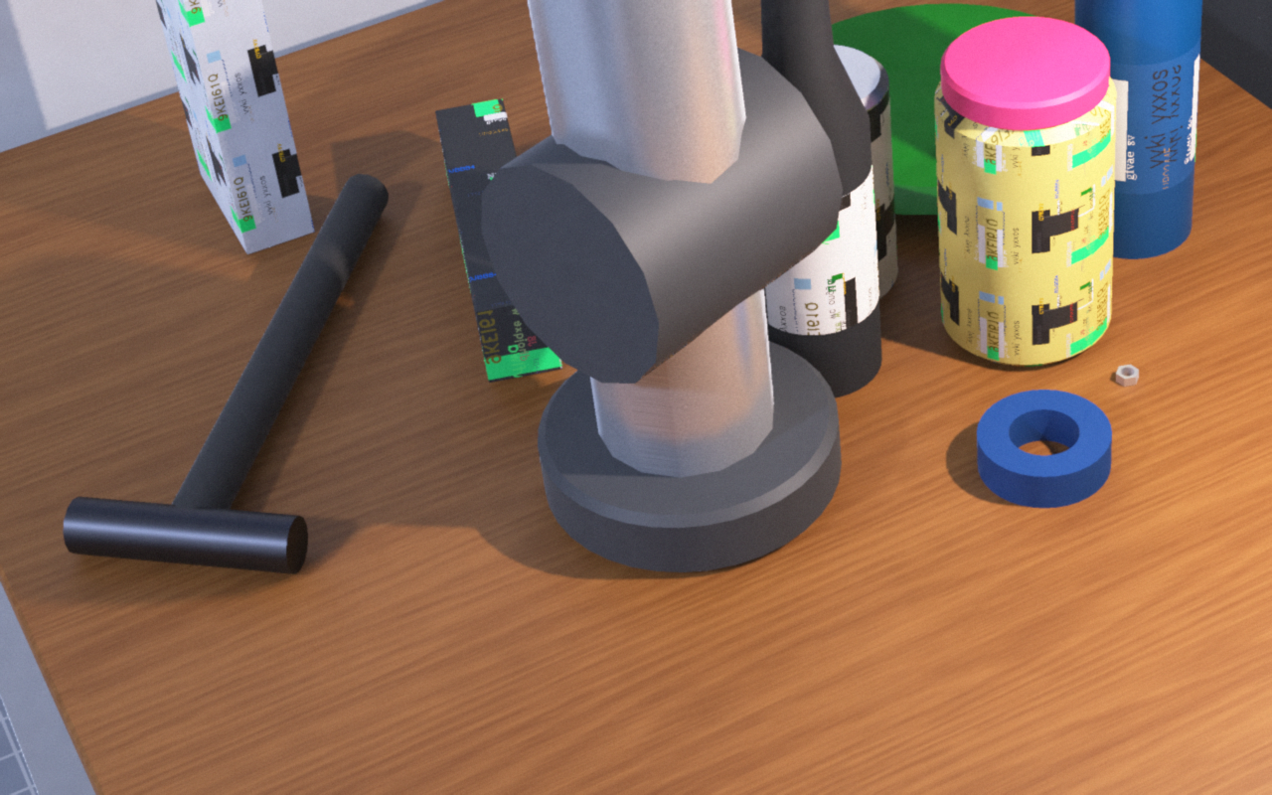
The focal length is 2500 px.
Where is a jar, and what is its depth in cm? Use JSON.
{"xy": [1026, 190], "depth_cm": 113.2}
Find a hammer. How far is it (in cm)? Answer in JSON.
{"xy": [241, 428], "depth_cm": 119.3}
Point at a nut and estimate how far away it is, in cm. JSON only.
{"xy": [1127, 375], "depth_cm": 119.2}
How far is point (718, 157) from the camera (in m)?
1.024
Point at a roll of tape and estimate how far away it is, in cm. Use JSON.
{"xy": [1043, 471], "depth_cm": 111.8}
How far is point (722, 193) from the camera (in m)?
1.027
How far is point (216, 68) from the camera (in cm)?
127.1
